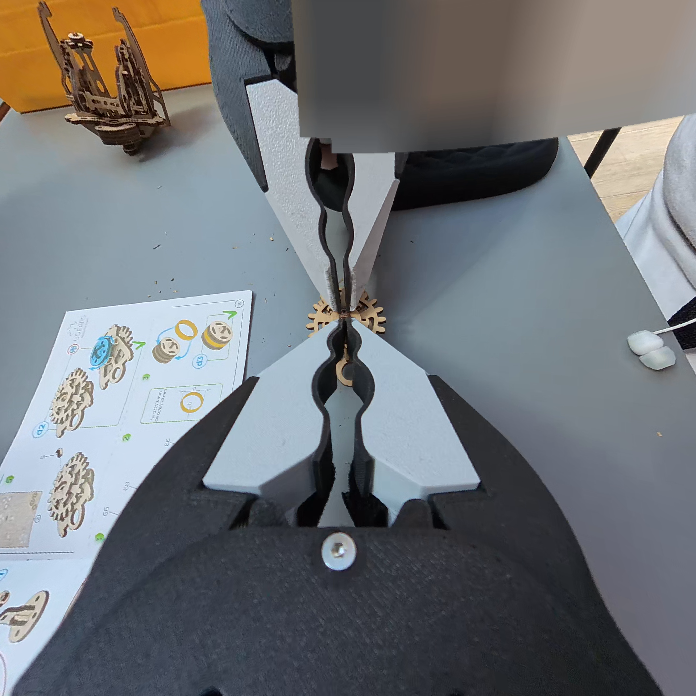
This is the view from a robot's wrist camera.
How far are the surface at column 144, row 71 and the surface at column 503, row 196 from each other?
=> 33.0 centimetres
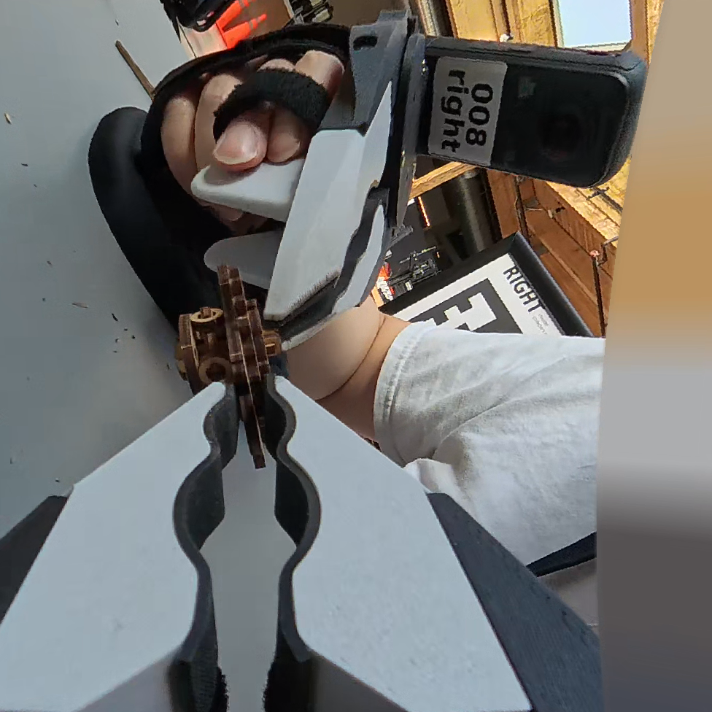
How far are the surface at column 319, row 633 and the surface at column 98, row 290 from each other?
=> 17.4 centimetres
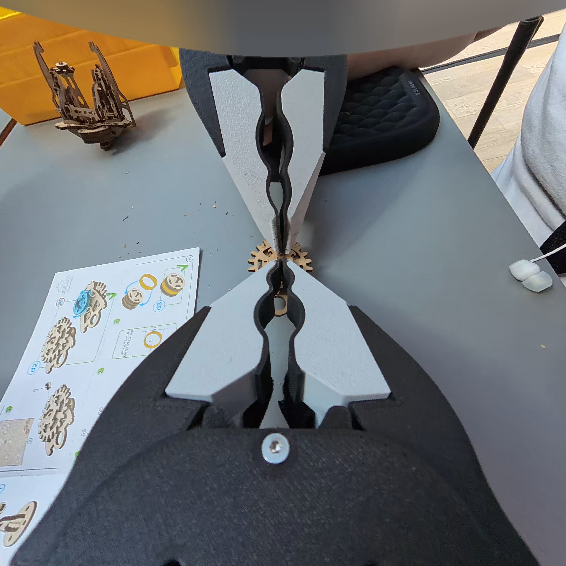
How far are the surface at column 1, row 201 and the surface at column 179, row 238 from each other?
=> 26.9 centimetres
